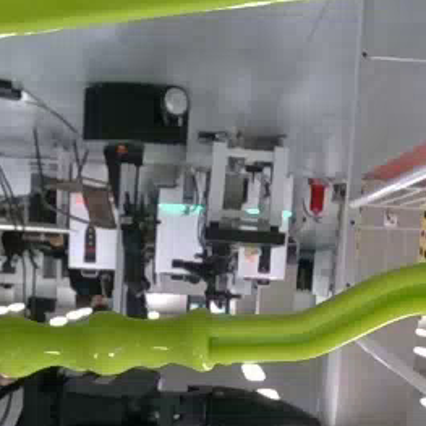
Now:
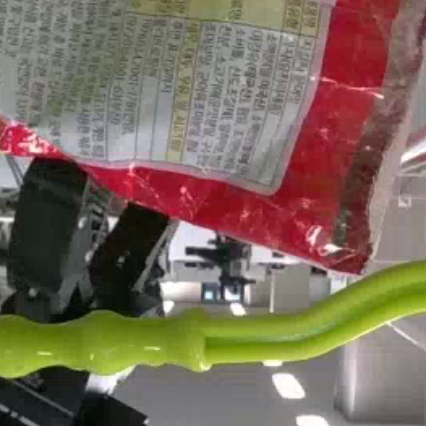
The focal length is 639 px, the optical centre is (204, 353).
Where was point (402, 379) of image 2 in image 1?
[381, 400]
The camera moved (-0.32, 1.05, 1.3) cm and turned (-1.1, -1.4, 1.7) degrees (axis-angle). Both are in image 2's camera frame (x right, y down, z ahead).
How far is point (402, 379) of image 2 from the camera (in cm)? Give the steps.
Match in image 1: (381, 400)
Lens distortion: small
With the camera's turn undone = (381, 400) rotated by (1.1, 1.4, -1.7) degrees = (399, 382)
Shift in x = 399 - 402 = -3 px, too small to triangulate
Depth by eye ≈ 487.3 cm
